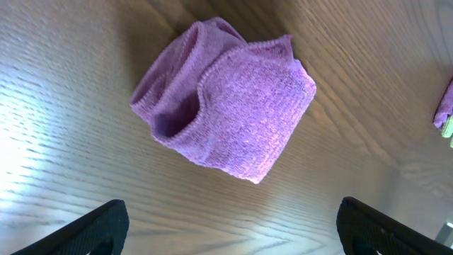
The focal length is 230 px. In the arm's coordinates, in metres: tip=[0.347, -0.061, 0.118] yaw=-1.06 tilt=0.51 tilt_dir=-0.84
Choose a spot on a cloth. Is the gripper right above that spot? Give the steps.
Cloth: at (224, 95)
Where the gripper would land: (175, 145)
Error right in the image ≈ 0.041 m
Error up in the image ≈ 0.030 m
Image right, in the arm's axes = (cos(yaw), sin(yaw)) = (cos(-1.06), sin(-1.06)) = (0.489, -0.872)
Image up, in the arm's axes = (-sin(yaw), cos(yaw)) = (0.872, 0.489)
Move = error right · image right + error up · image up = 0.041 · (0.489, -0.872) + 0.030 · (0.872, 0.489) = (0.046, -0.021) m
Goal = tip + move = (0.347, -0.061) + (0.046, -0.021) = (0.393, -0.082) m
Length of the move = √(0.046² + (-0.021)²) = 0.051 m
Lined up (within 0.02 m)? 0.051 ≥ 0.02, so no
